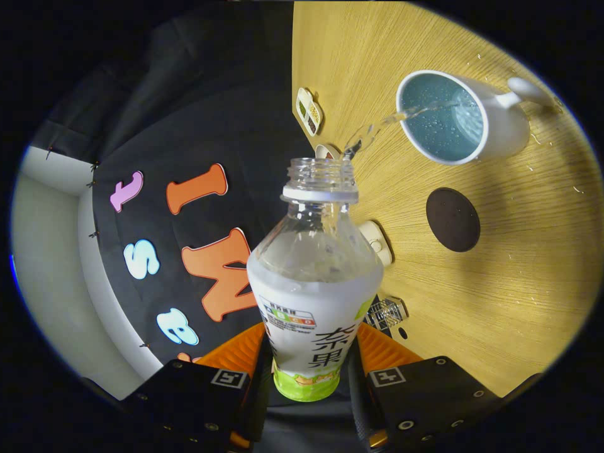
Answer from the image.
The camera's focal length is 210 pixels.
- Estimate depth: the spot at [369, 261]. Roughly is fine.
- About 0.08 metres.
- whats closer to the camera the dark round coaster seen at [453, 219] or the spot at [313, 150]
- The dark round coaster seen at [453, 219] is closer to the camera.
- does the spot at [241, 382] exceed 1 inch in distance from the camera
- yes
